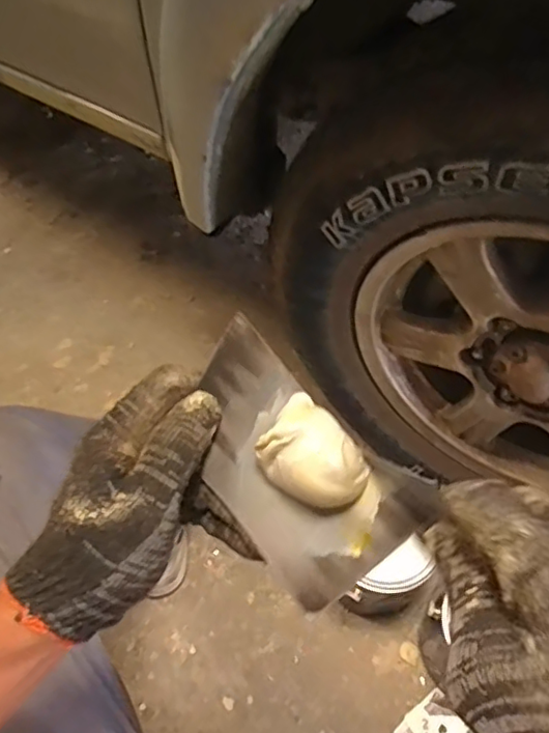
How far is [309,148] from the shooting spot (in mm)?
632

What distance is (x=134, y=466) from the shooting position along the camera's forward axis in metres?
0.28

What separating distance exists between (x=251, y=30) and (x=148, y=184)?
81.1 cm

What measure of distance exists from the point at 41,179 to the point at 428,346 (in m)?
0.91

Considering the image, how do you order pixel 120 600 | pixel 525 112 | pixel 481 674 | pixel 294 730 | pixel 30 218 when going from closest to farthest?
pixel 481 674 < pixel 120 600 < pixel 525 112 < pixel 294 730 < pixel 30 218

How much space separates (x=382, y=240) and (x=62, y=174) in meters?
0.88

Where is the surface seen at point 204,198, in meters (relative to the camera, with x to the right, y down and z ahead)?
(-0.080, -0.193, 0.718)

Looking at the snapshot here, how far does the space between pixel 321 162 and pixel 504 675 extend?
0.50 metres

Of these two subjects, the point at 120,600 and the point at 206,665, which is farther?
the point at 206,665

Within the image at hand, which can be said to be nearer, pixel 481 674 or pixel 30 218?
pixel 481 674

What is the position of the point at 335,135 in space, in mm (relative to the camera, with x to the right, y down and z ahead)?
(56, -214, 582)

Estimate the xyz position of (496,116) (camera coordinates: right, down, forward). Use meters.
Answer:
(0.165, -0.186, 0.468)

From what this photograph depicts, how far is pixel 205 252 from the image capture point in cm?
118.8

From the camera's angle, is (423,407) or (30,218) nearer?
(423,407)

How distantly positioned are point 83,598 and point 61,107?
30.88 inches

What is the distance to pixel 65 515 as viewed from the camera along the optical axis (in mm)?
272

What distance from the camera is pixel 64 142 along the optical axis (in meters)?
1.29

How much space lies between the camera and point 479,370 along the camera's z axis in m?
0.74

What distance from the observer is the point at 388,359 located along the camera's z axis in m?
0.82

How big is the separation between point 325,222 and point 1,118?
1033 millimetres

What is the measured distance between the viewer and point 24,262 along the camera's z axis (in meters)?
1.18

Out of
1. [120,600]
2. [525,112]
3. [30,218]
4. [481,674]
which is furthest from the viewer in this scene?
[30,218]

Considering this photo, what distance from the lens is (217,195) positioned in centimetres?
73.0
